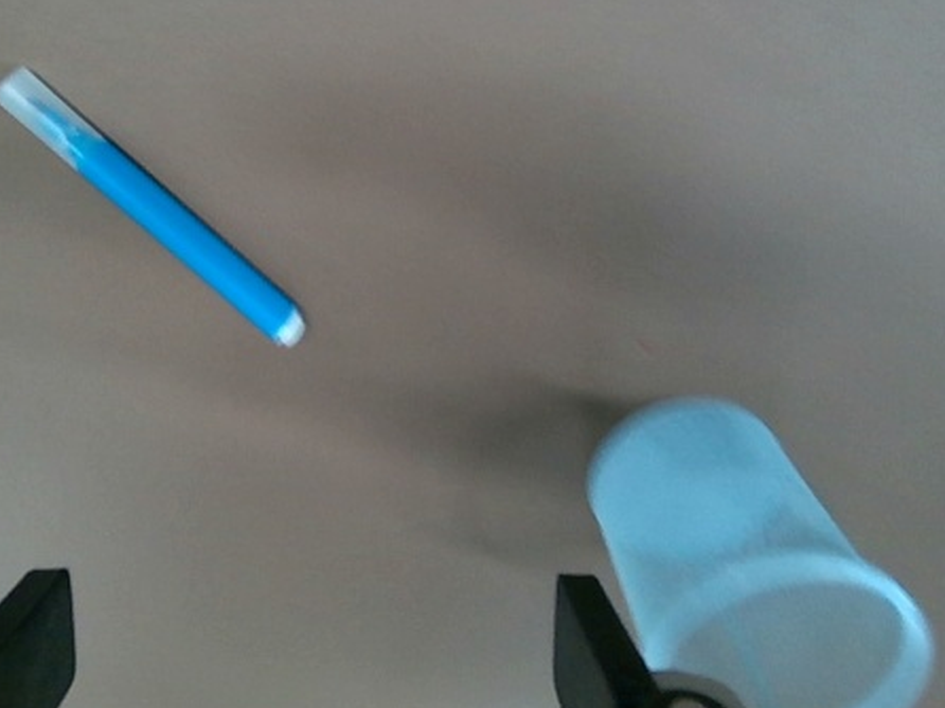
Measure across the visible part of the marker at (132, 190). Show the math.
Real span: about 13.8 cm
Endpoints: (4, 79), (302, 336)
Span in the image = sqrt((302 - 4)^2 + (336 - 79)^2) = 394 px
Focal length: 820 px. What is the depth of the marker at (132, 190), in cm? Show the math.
Distance = focal length * real span / span in the image = 820 * 13.8 / 394 = 28.7 cm
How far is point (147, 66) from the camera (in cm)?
27.9
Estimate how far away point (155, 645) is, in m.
0.393
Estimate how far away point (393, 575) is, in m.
0.373
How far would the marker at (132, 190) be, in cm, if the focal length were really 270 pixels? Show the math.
Distance = focal length * real span / span in the image = 270 * 13.8 / 394 = 9.5 cm
